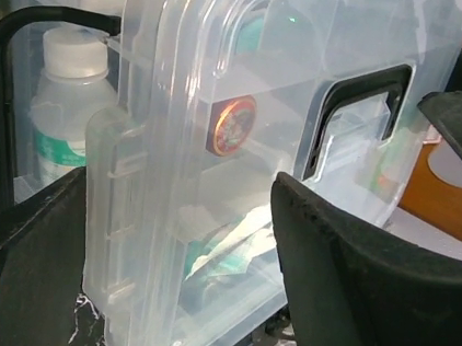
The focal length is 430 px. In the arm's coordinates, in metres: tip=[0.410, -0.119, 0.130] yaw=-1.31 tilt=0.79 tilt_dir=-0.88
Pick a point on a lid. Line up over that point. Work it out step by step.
Lid: pixel (287, 53)
Going straight down, the gripper lands at: (180, 175)
Gap right in the image ≈ 0.026 m
Gap up in the image ≈ 0.044 m
Image right, in the arm's axes = (cos(yaw), sin(yaw)) = (cos(-1.31), sin(-1.31)) = (0.258, -0.966)
Image up, in the arm's axes = (-sin(yaw), cos(yaw)) = (0.966, 0.258)
Move = gap right × image right + gap up × image up = 0.026 × (0.258, -0.966) + 0.044 × (0.966, 0.258) = (0.049, -0.014) m
New position = tip + move = (0.410, -0.119) + (0.049, -0.014) = (0.459, -0.133) m
Length of the move = √(0.049² + (-0.014)²) = 0.051 m
Lined up already (within 0.02 m)? 0.051 ≥ 0.02, so no
